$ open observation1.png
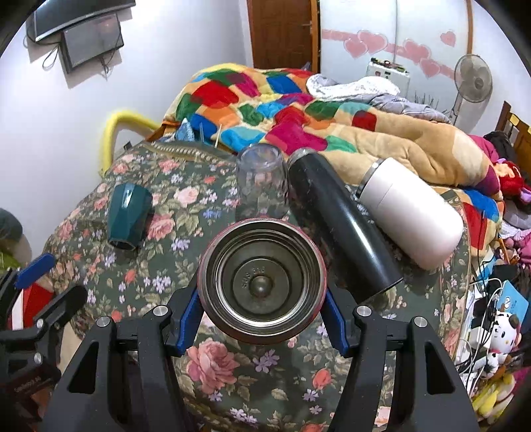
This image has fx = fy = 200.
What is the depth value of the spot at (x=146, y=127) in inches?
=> 47.9 in
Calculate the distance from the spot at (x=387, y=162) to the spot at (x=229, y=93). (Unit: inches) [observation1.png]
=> 25.6 in
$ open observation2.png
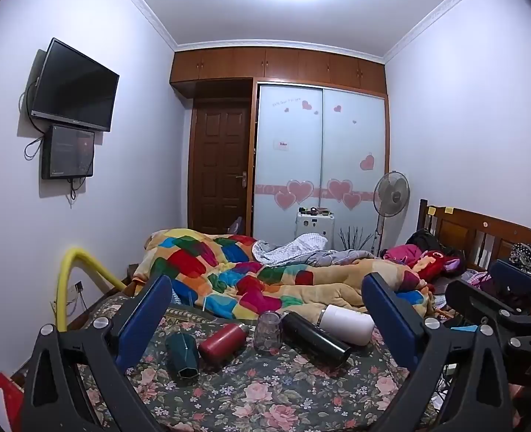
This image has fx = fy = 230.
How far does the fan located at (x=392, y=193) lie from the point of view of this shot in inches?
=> 71.5 in
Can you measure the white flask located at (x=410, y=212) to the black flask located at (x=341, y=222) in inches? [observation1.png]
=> 3.2 in
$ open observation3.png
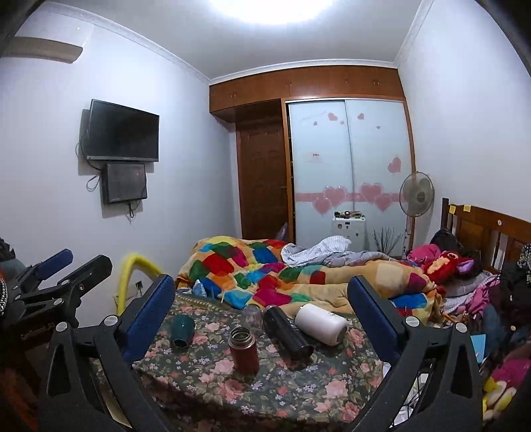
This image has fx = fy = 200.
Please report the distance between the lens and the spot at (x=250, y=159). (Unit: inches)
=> 122.8 in
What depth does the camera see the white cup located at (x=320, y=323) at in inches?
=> 18.1 in
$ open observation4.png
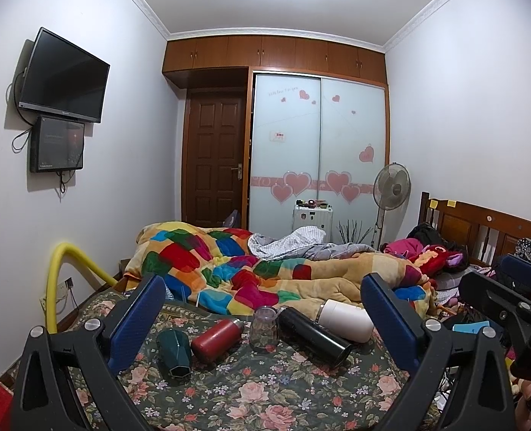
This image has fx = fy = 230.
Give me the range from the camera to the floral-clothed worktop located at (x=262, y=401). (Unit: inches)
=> 13.0 in
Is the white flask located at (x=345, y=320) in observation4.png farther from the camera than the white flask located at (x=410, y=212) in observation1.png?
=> Yes
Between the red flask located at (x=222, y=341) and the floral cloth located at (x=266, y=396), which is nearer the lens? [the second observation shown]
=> The floral cloth
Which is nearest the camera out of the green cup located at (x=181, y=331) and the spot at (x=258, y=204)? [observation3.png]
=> The green cup located at (x=181, y=331)
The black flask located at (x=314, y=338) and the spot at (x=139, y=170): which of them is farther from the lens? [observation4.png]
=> The spot at (x=139, y=170)
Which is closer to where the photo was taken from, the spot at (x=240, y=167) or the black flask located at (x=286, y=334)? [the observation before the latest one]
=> The black flask located at (x=286, y=334)
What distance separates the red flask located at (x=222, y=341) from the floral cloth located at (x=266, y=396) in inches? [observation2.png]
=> 6.3 in
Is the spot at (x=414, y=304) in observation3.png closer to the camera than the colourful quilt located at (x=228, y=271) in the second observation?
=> Yes
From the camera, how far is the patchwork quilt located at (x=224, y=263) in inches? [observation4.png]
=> 43.5 in
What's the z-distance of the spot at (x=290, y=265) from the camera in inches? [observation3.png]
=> 46.8 in
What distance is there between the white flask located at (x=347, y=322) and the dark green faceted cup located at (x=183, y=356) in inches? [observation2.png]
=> 14.9 in
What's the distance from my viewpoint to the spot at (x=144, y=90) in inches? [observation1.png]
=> 42.9 in
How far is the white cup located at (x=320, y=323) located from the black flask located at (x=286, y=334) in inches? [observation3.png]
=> 3.5 in
